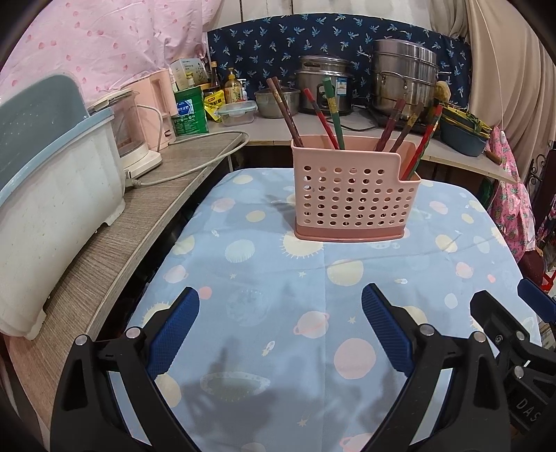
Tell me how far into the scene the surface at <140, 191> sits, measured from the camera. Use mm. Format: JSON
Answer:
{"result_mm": 369}
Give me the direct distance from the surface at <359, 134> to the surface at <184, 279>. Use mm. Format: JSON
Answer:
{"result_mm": 627}
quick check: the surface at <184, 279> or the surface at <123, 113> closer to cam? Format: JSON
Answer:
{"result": "surface at <184, 279>"}
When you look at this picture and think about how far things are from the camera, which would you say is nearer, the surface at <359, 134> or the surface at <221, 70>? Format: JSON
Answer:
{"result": "surface at <359, 134>"}
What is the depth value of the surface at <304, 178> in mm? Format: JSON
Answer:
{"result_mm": 267}
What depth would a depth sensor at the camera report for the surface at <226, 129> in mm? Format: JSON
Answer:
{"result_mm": 702}
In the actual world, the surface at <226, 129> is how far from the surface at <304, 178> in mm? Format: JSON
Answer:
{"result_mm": 566}
